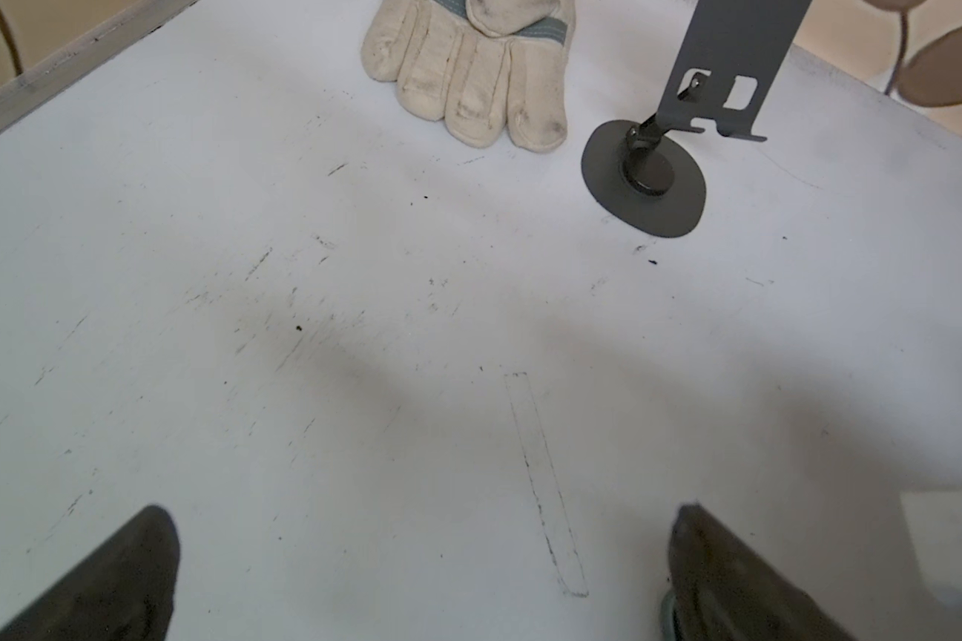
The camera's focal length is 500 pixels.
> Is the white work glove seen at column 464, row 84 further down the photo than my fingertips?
No.
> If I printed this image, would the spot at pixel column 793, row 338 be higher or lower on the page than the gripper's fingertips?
In the image, the spot at pixel column 793, row 338 appears higher than the gripper's fingertips.
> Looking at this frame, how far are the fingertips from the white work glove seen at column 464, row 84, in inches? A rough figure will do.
Something like 10in.
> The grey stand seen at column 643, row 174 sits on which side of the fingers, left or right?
I'm going with right.
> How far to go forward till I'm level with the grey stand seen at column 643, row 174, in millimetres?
About 236mm.
